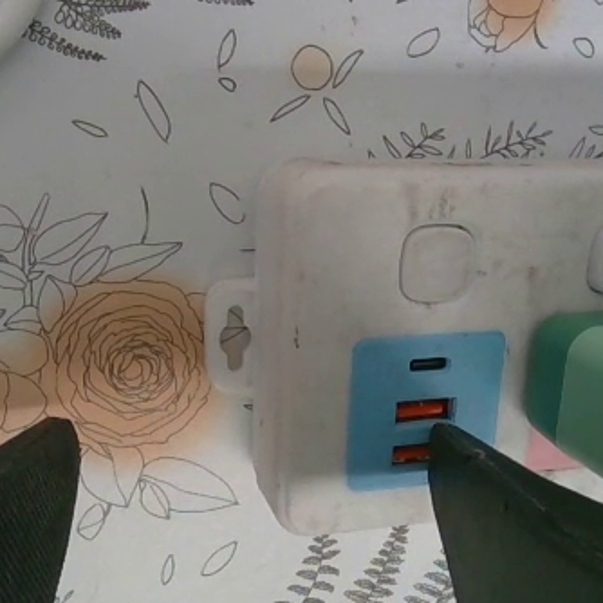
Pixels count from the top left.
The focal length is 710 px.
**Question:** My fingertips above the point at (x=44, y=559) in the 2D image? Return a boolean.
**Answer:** True.

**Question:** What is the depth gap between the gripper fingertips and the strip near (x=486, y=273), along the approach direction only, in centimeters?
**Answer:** It's 2.1 cm.

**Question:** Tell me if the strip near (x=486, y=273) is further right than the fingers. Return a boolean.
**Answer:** true

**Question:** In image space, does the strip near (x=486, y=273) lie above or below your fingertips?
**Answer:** In the camera image, the strip near (x=486, y=273) is above the fingertips.

